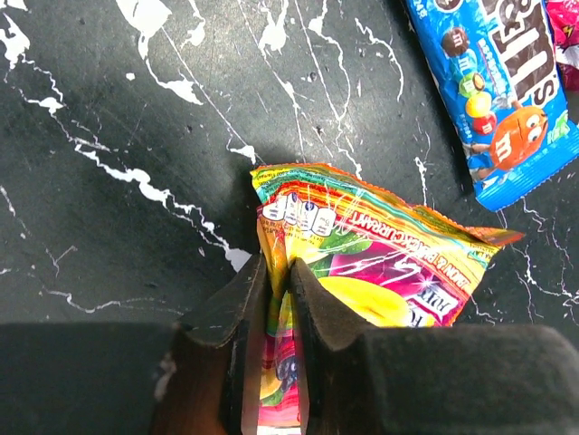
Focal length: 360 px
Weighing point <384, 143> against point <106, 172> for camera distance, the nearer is point <106, 172>.
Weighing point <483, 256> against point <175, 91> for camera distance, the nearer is point <175, 91>.
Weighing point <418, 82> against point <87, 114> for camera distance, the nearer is point <87, 114>.
